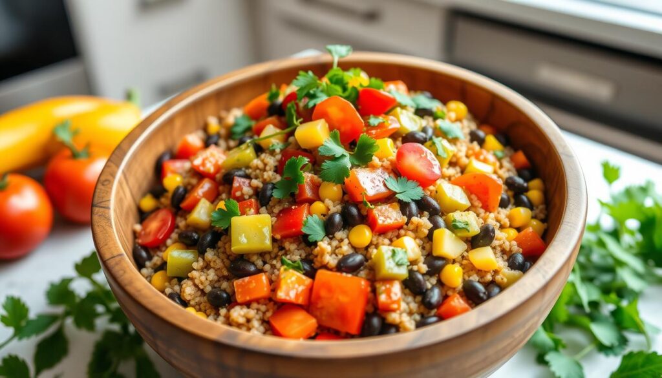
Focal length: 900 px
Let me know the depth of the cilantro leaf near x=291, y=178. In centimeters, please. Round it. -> ~48 centimeters
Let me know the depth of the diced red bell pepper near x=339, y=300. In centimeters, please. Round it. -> ~44 centimeters
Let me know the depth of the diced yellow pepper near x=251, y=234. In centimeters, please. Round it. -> ~47 centimeters
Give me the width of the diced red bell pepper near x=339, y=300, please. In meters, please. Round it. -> ~0.03 meters
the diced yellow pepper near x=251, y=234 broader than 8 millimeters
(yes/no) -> yes
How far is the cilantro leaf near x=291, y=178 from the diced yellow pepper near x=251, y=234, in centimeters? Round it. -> ~4 centimeters
